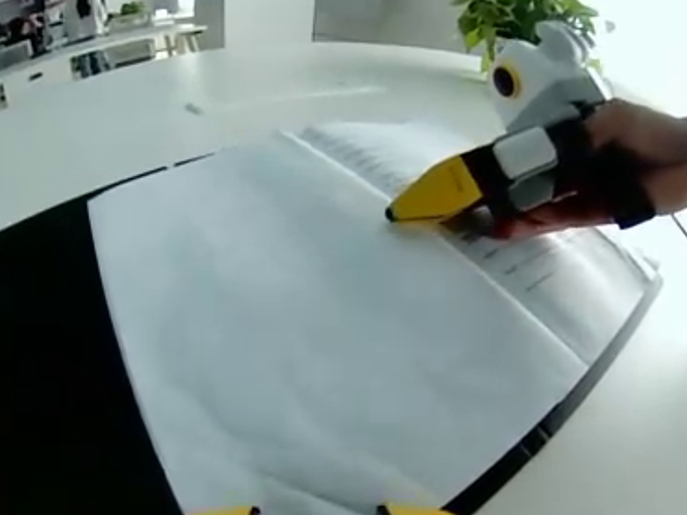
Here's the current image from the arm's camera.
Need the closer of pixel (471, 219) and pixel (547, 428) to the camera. pixel (547, 428)
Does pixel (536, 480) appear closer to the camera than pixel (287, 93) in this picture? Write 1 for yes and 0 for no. 1
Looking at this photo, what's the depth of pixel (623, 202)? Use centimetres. 20.4
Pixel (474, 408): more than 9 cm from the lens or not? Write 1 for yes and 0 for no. 1
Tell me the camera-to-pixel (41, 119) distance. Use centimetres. 47.2
